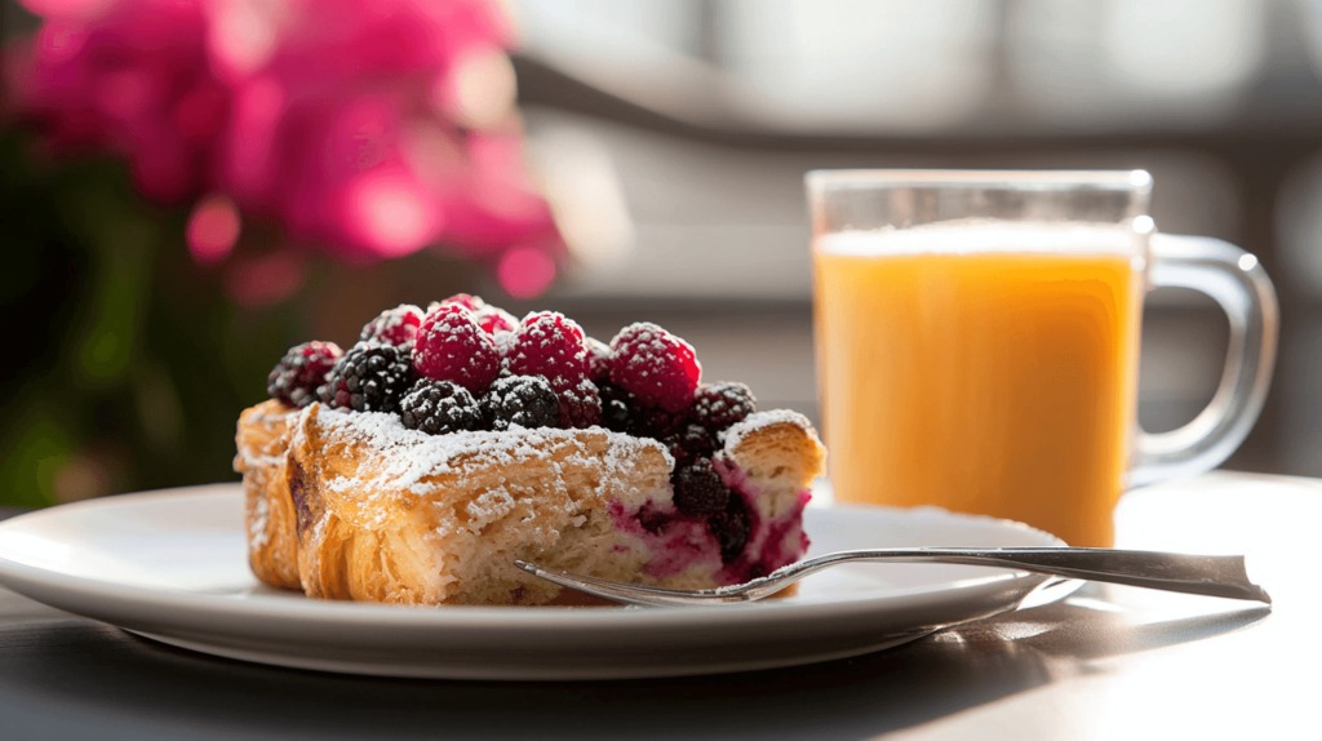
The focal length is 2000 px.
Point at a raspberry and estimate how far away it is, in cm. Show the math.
Position in the image: (655, 365)
Edge pixels: (615, 336), (692, 395)
Size in pixels = √((692 − 615)² + (395 − 336)²) = 97 px
Real size ≈ 2.1 cm
Distance from the camera = focal length × real size / size in pixels = 2000 × 2.1 / 97 = 43.3 cm
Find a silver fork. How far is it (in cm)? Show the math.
Position in the image: (1016, 559)
Edge pixels: (526, 569), (1240, 564)
Size in pixels = √((1240 − 526)² + (569 − 564)²) = 714 px
Real size ≈ 13.6 cm
Distance from the camera = focal length × real size / size in pixels = 2000 × 13.6 / 714 = 38.1 cm
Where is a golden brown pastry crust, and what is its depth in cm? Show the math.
Position in the image: (470, 505)
Edge pixels: (248, 517), (819, 473)
Size in pixels = √((819 − 248)² + (517 − 473)²) = 573 px
Real size ≈ 11.9 cm
Distance from the camera = focal length × real size / size in pixels = 2000 × 11.9 / 573 = 41.5 cm
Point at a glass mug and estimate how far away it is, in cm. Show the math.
Position in the image: (1012, 341)
Edge pixels: (815, 305), (1267, 385)
Size in pixels = √((1267 − 815)² + (385 − 305)²) = 459 px
Real size ≈ 11.8 cm
Distance from the camera = focal length × real size / size in pixels = 2000 × 11.8 / 459 = 51.4 cm
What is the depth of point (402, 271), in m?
0.510
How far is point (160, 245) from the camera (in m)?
0.480
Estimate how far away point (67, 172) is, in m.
0.479
